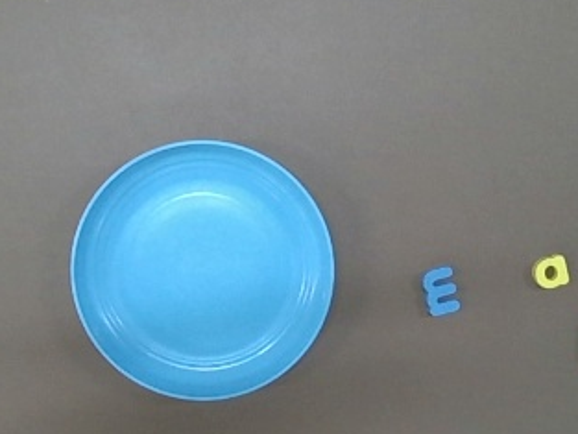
In three-dimensional space, how far apart are pixel (455,244) and pixel (257,338)?
A) 27.5 cm
B) 17.2 cm
C) 10.7 cm
D) 6.7 cm
B
Is pixel (396,241) out past 100 cm from the camera?
A) No
B) Yes
A
Depth reading at pixel (139,98)?
A) 54.3 cm
B) 27.8 cm
A
What's the range from the camera to pixel (455,244)?
A) 36.6 cm
B) 57.6 cm
B
How far does the camera sit from pixel (272,316)?
A) 243.2 cm
B) 116.1 cm
C) 55.4 cm
D) 509.5 cm
C
